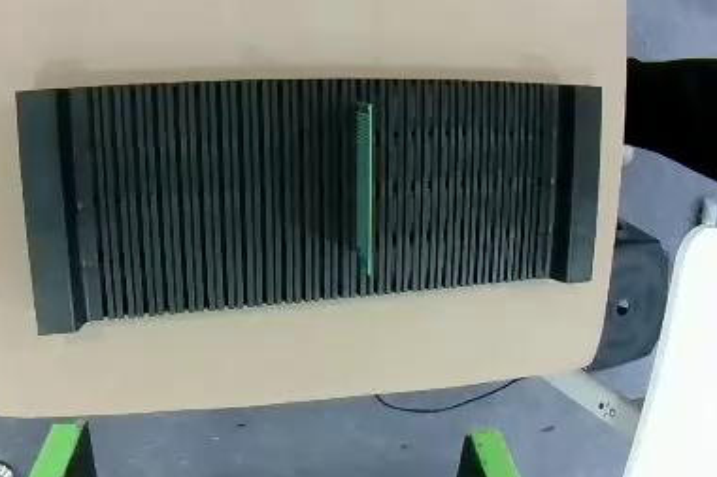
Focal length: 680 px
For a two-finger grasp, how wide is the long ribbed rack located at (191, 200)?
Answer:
about 17.9 centimetres
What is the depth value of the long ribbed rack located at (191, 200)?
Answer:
about 50.6 centimetres
